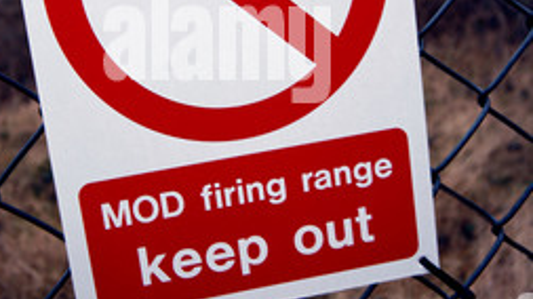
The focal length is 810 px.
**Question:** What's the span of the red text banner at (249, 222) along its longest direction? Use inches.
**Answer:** 7.0

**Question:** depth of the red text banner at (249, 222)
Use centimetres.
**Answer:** 44.1

